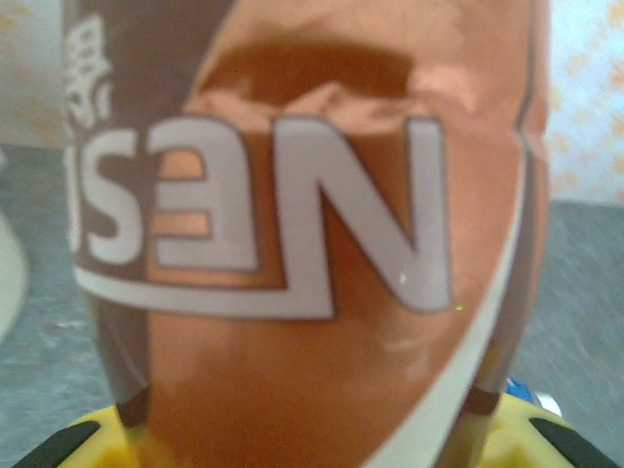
### For the log: distance between the surface at (552,179) and the surface at (603,391)?
299mm.

### Relative to the camera, is the surface at (592,207) farther off than the surface at (603,391)?
Yes.

### Estimate the distance that separates the surface at (592,207) and the surface at (71,207).
765mm.

### What's the distance to the surface at (552,179) from the camera position?
580mm.

### Estimate the distance that separates the surface at (36,67) and the surface at (540,313).
647mm.

### What distance is the surface at (71,207) from the camera at?
424mm.

